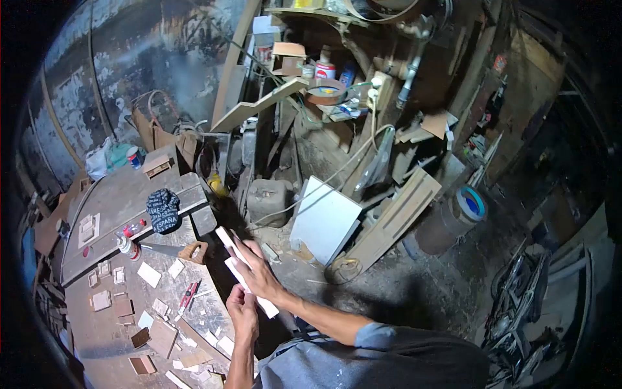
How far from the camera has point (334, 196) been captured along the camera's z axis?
1.246 metres

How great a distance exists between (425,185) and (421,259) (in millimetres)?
1028

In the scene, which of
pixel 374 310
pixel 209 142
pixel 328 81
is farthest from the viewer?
pixel 209 142

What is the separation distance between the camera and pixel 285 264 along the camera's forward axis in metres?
1.599

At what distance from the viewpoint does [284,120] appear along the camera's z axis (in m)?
1.594

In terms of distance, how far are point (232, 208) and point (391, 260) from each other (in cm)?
158.5

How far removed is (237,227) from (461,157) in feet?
8.160

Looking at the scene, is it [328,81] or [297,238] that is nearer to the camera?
[328,81]

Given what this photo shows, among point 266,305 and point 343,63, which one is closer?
point 266,305

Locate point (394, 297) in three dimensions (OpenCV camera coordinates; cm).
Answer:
(68.5, 93.1, 151.0)

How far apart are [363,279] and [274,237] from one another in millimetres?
867

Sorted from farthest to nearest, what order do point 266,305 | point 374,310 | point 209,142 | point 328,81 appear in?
1. point 209,142
2. point 374,310
3. point 328,81
4. point 266,305

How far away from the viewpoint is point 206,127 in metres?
2.085

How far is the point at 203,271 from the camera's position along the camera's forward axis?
28.20 inches

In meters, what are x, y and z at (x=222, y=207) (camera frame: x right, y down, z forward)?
(-0.862, 0.134, 1.653)

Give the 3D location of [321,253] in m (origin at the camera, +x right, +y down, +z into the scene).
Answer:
(0.026, 0.489, 1.552)

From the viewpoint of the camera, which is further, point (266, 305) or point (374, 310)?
point (374, 310)

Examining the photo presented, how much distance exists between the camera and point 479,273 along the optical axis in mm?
1921

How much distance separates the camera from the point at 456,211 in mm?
1328

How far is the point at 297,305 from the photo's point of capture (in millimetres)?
353

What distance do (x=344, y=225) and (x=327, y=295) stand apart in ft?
2.157

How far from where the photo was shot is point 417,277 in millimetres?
1657

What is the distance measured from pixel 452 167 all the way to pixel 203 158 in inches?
106.94
